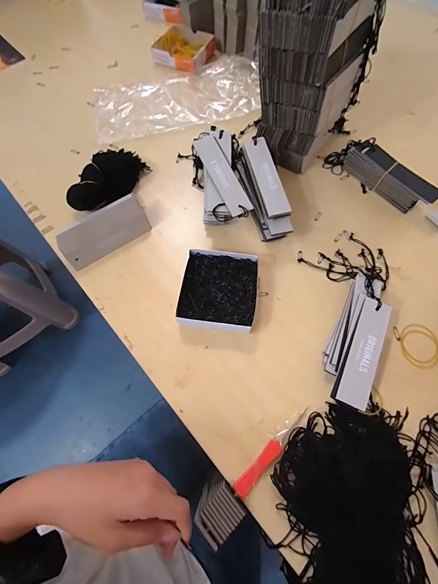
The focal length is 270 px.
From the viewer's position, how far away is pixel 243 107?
53.1cm

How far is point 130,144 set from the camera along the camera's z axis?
1.633ft

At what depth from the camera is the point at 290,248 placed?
0.404 meters

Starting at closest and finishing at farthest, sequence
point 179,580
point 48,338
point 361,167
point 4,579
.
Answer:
point 4,579 → point 179,580 → point 361,167 → point 48,338

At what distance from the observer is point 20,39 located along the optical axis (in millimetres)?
616

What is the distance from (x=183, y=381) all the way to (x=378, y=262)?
1.049 ft

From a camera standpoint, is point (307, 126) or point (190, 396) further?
point (307, 126)

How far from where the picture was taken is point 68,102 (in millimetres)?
574

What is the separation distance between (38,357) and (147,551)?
37.39 inches

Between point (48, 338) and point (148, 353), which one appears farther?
point (48, 338)

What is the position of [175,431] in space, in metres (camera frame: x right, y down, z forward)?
(-0.074, 0.235, 0.450)

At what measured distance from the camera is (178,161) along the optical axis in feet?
1.565

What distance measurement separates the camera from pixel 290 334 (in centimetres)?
34.9

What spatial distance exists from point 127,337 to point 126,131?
1.309ft

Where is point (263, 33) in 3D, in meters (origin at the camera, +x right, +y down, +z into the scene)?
(0.054, -0.311, 0.324)

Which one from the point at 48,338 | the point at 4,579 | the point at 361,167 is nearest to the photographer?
the point at 4,579

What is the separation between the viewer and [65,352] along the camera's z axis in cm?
107.6

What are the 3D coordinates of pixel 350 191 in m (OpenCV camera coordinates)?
(0.219, -0.167, 0.446)

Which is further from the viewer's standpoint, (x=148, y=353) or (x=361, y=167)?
(x=361, y=167)

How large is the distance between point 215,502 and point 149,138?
575 millimetres

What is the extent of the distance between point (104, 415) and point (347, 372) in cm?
96.3

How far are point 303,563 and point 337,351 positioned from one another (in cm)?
20.5

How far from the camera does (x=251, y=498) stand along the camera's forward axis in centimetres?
27.6
